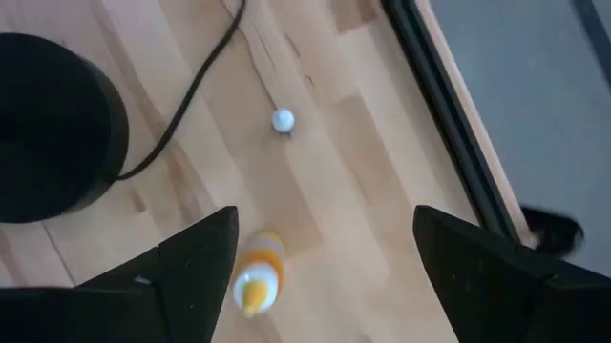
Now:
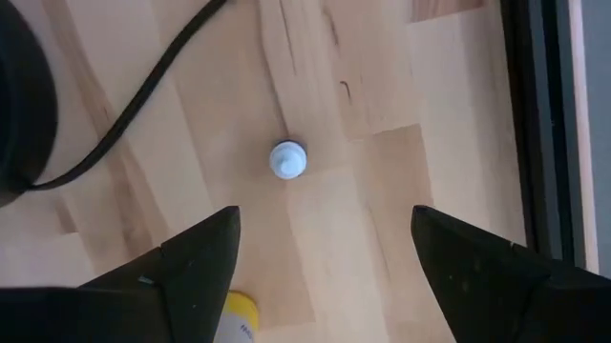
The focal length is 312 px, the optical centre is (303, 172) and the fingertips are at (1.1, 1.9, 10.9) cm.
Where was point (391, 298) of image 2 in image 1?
[375, 218]
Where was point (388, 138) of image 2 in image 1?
[343, 104]
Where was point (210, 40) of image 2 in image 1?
[221, 67]
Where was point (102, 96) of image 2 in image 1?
[157, 115]
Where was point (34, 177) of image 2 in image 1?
[118, 171]
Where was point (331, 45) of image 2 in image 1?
[295, 56]
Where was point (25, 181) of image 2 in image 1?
[113, 175]
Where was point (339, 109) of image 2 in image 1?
[307, 91]
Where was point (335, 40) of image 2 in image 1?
[297, 53]
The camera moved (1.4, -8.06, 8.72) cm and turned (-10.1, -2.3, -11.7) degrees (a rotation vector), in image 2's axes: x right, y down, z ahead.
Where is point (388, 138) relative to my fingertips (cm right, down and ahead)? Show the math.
Same point in image 1: (343, 104)
Lens distortion: small
Without the rotation = (343, 104) rotated by (10.1, 2.3, 11.7) degrees = (378, 55)
Parallax in y = 55 − 138 = -83 px
Pixels from centre = 55 − 172 = -117 px
Depth = (focal length × move down − pixels from centre × move ahead) / parallax = (312 × (-8.06) − (-117) × 8.72) / (-83) = (-2514.72 − (-1020.24)) / (-83) = -1494.48 / (-83) = 18.0 cm
Right of the camera = (x − centre x) × depth / focal length = (388 − 303) × 18.0 / 312 = 4.9 cm
Down from the camera = (y − centre y) × depth / focal length = (138 − 172) × 18.0 / 312 = -2.0 cm
From the fingertips = (right, down, depth) − fingertips = (4.9, -2.0, 18.0) − (1.1, 1.9, 10.9) = (3.8, -3.9, 7.1) cm
Between the fingers? no
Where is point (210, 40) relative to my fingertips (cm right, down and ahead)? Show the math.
Same point in image 1: (221, 67)
Lens distortion: small
Without the rotation = (221, 67) rotated by (10.1, 2.3, 11.7) degrees = (258, -12)
Parallax in y = -12 − 40 = -52 px
Pixels from centre = -12 − 172 = -184 px
Depth = (focal length × move down − pixels from centre × move ahead) / parallax = (312 × (-8.06) − (-184) × 8.72) / (-52) = (-2514.72 − (-1604.48)) / (-52) = -910.24 / (-52) = 17.5 cm
Right of the camera = (x − centre x) × depth / focal length = (210 − 303) × 17.5 / 312 = -5.2 cm
Down from the camera = (y − centre y) × depth / focal length = (40 − 172) × 17.5 / 312 = -7.4 cm
From the fingertips = (right, down, depth) − fingertips = (-5.2, -7.4, 17.5) − (1.1, 1.9, 10.9) = (-6.3, -9.3, 6.6) cm
Between the fingers? no
